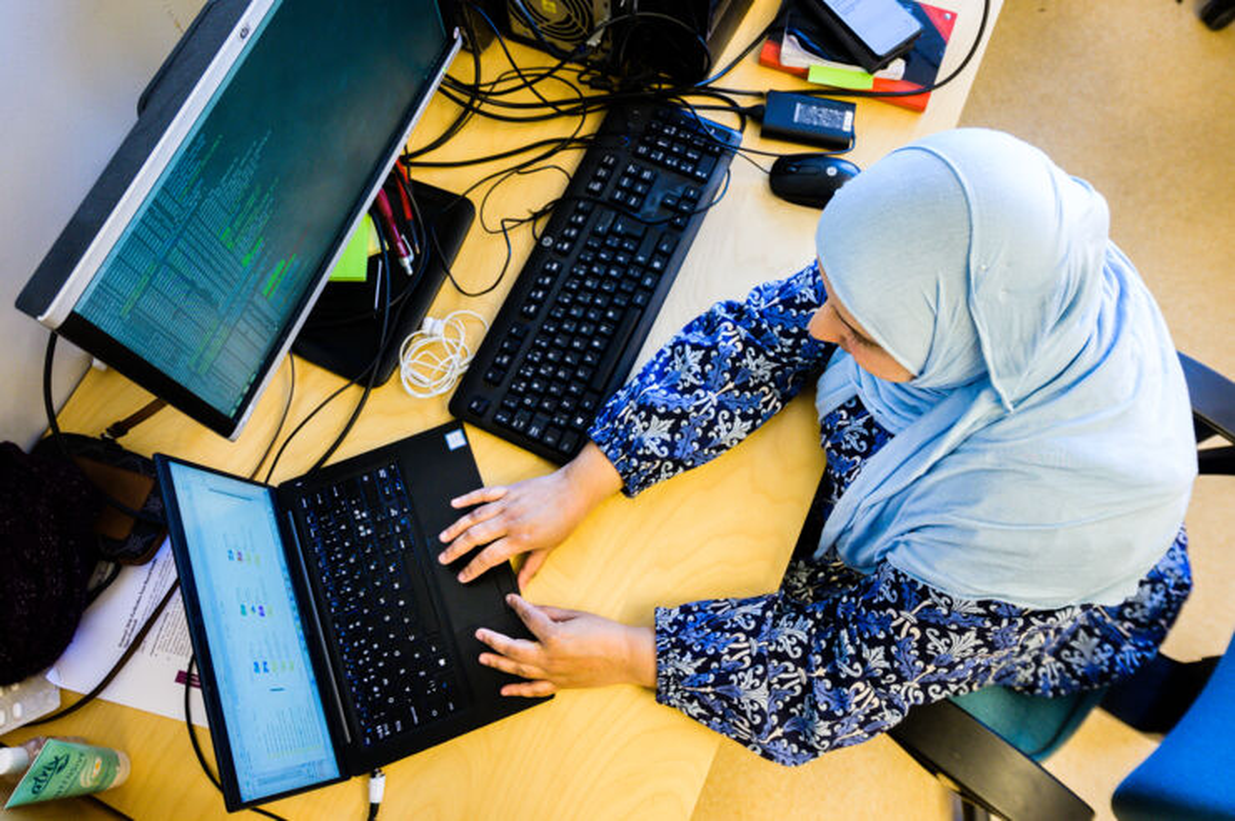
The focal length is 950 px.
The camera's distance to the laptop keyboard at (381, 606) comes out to 96 cm.
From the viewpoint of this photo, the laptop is 96 cm away.
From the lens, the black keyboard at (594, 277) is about 108 cm away.
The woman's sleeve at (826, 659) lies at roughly 92 cm from the camera.
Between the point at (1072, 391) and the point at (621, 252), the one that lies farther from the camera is the point at (621, 252).
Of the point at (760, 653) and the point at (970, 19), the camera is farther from the point at (970, 19).
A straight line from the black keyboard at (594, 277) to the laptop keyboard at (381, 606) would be 43 cm long.
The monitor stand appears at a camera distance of 108 cm.
